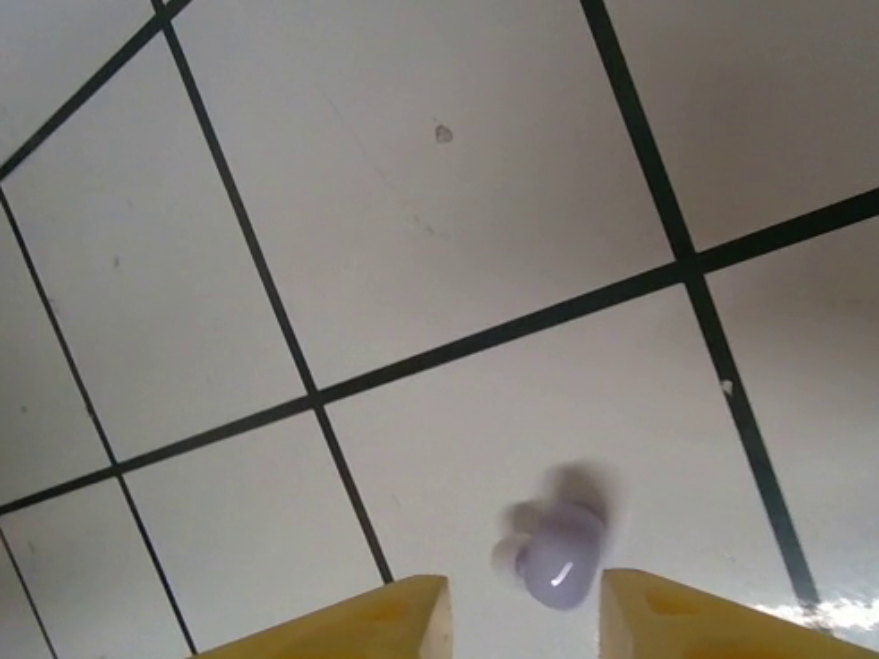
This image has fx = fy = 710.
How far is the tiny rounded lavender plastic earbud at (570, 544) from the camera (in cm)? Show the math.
Actual size ~ 2.1 cm
Opposite edges: (536, 599), (592, 512)
Size in the image = sqrt((592 - 536)**2 + (599 - 512)**2) = 103 px
Depth = focal length * actual size / size in the image = 710 * 2.1 / 103 = 14.5 cm
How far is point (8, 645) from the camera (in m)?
0.307
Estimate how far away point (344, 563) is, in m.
0.186
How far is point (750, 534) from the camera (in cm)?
13.0
